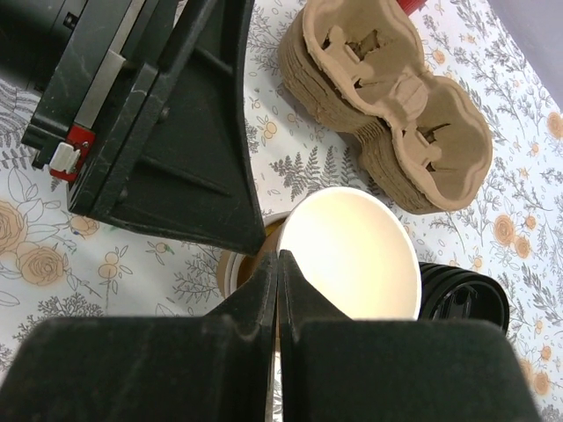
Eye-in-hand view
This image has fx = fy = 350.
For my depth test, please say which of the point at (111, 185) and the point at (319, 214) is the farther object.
That would be the point at (319, 214).
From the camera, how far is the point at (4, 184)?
Roughly 23.9 cm from the viewpoint.
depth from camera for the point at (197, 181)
12.9 cm or so.
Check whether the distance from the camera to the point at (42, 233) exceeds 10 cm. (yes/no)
Yes.
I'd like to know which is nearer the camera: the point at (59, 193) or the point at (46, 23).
It's the point at (46, 23).
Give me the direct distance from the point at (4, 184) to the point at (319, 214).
Just about 22.1 cm.
